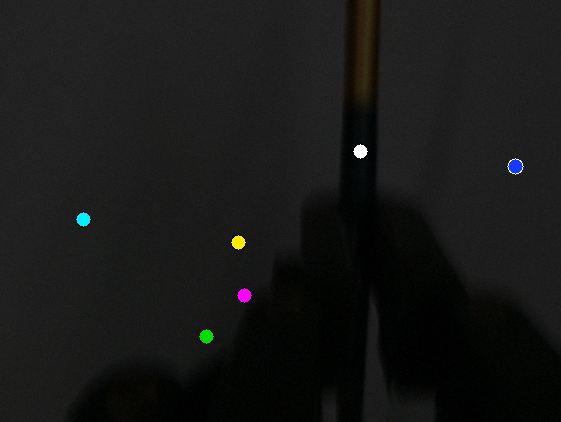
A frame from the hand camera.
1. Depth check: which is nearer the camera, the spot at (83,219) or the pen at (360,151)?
pen at (360,151)
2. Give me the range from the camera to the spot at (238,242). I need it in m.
0.171
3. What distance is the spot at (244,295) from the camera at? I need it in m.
0.167
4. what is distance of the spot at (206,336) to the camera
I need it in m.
0.165
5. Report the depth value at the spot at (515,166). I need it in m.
0.166
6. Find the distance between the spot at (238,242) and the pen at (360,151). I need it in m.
0.090
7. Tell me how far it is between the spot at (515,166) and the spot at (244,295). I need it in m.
0.111
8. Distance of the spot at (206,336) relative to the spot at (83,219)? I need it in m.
0.064
